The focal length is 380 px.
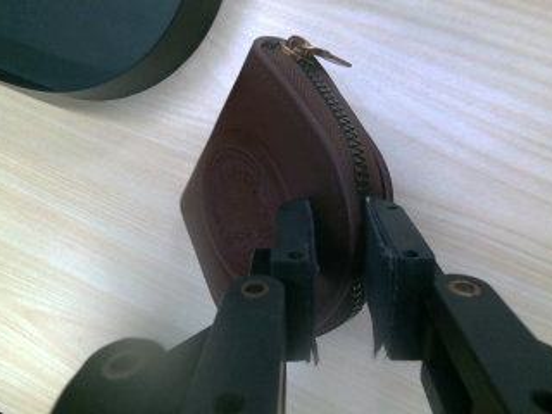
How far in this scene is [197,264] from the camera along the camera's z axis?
207 mm

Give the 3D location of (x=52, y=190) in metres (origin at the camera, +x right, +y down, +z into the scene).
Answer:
(-0.126, -0.009, 0.220)

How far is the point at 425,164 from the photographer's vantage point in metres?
0.17

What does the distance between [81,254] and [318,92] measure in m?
0.17

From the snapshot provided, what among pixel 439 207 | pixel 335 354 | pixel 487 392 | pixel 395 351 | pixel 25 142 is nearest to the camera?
pixel 487 392

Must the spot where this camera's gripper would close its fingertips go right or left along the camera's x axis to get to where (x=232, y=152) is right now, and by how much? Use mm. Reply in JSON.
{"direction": "left", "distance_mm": 33}

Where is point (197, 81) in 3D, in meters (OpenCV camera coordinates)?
(-0.040, -0.064, 0.194)

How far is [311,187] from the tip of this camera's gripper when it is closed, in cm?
1.7

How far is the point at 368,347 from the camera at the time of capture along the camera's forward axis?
0.635ft

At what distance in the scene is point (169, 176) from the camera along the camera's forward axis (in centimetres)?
20.4

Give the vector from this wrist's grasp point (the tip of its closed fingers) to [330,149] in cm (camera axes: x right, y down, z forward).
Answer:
(-0.1, -2.6, 0.0)

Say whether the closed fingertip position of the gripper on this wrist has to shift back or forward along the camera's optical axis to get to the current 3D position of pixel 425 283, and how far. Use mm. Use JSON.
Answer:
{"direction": "back", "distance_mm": 38}

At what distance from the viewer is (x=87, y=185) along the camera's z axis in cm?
21.5

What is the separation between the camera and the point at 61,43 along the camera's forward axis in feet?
0.67

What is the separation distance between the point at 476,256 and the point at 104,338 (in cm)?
21.2

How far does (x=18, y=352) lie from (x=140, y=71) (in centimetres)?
19.1

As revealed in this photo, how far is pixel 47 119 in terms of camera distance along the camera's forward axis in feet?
0.70

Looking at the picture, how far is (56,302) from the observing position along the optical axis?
0.23 meters

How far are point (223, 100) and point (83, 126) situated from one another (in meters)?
0.08

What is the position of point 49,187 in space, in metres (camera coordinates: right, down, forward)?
(-0.128, -0.011, 0.220)

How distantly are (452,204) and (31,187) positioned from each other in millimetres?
229

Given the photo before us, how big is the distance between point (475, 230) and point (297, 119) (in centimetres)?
11.2

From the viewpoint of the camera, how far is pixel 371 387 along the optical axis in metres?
0.20

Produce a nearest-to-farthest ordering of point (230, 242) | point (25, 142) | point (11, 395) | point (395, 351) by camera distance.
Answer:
point (395, 351), point (230, 242), point (25, 142), point (11, 395)

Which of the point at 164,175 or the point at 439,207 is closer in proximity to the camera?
the point at 439,207

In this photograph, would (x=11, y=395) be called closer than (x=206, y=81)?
No

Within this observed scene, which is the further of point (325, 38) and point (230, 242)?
point (325, 38)
